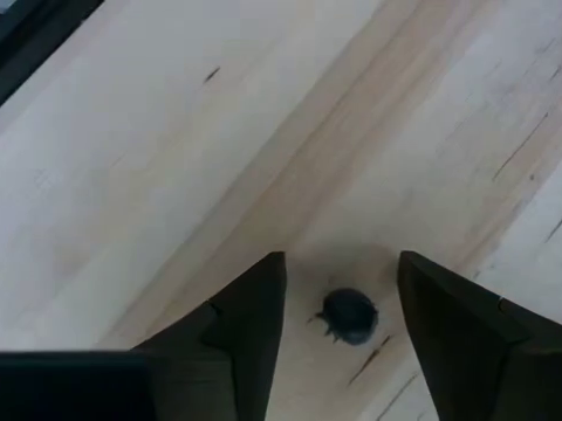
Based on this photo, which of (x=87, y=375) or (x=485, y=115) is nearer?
(x=87, y=375)

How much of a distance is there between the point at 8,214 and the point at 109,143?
0.033 metres

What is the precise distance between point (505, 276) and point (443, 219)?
0.023 metres

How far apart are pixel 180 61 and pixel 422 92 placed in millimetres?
69

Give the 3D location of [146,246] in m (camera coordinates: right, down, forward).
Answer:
(-0.036, 0.010, 0.107)

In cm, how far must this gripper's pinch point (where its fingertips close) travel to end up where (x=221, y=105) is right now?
6.0

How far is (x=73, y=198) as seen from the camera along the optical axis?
0.109 m

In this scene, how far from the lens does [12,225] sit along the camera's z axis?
0.110 m

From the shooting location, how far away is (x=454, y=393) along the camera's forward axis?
0.073m

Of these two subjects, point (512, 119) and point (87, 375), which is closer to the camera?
point (87, 375)

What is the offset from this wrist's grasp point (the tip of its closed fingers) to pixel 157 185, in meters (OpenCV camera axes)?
(-0.053, -0.025, 0.000)

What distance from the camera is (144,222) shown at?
0.352 feet

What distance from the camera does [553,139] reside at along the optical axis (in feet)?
0.331

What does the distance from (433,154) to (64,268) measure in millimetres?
106

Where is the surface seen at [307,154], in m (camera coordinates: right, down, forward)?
(0.008, -0.015, 0.106)

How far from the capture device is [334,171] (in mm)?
105

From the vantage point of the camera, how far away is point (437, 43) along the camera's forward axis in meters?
0.106

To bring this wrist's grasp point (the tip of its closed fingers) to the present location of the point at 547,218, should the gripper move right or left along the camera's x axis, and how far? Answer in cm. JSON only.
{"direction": "right", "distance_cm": 5.4}

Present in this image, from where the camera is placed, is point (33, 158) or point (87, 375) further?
point (33, 158)

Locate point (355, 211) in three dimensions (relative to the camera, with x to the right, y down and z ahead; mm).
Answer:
(21, 0, 103)

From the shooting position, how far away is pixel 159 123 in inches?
4.32

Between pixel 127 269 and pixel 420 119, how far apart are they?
91 mm

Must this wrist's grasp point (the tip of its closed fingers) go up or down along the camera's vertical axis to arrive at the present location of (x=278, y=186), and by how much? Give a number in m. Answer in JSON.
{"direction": "up", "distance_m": 0.025}

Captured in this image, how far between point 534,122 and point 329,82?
0.195 ft

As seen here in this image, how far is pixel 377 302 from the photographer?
0.101 meters
